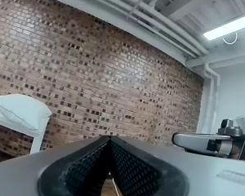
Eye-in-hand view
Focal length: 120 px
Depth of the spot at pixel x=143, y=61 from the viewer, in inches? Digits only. 79.6
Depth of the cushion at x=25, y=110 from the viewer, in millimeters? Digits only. 806
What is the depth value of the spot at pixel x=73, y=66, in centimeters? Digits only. 151.7
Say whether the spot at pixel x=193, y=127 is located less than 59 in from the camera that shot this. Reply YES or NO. NO
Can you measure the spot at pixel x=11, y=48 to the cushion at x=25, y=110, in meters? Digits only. 1.035
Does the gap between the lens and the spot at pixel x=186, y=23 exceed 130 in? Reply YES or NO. NO
